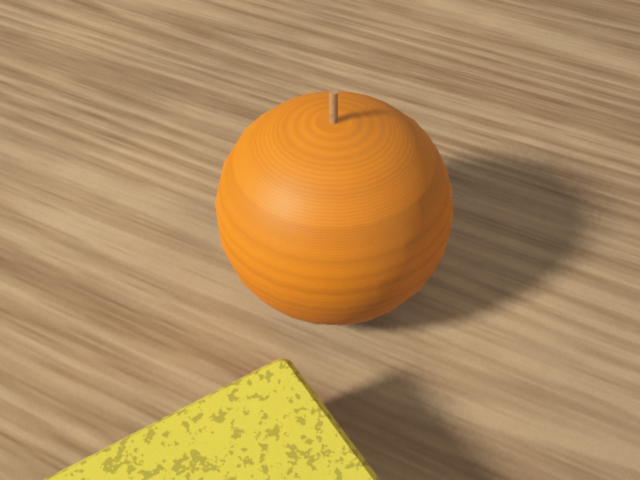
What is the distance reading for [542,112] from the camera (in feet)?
1.124

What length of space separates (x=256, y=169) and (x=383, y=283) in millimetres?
47

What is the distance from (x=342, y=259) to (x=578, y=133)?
0.507 feet

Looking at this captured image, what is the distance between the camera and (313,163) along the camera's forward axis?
8.81 inches

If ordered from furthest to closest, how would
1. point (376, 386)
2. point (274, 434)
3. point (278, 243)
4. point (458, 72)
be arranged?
point (458, 72) > point (376, 386) > point (278, 243) > point (274, 434)

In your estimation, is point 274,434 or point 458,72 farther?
point 458,72

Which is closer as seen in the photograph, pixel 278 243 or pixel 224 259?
pixel 278 243

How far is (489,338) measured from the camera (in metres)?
0.262

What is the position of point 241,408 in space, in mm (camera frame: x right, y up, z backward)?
(-20, -42, -208)

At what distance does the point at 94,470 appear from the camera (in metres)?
0.197

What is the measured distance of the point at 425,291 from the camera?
27.6 cm

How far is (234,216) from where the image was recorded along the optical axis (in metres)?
0.234

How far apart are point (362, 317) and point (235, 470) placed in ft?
0.213

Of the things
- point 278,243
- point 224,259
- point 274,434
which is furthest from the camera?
point 224,259

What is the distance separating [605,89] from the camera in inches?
13.90

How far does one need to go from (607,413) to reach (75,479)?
0.149 meters

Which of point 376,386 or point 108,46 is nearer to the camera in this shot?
point 376,386

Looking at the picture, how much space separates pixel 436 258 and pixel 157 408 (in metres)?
0.094

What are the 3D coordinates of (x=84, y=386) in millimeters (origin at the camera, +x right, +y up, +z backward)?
(-72, -45, -252)

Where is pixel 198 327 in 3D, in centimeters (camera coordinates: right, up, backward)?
(-3.9, -2.8, -26.7)

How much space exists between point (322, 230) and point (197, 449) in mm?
65

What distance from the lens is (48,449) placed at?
0.777 ft

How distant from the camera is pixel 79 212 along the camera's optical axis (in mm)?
305
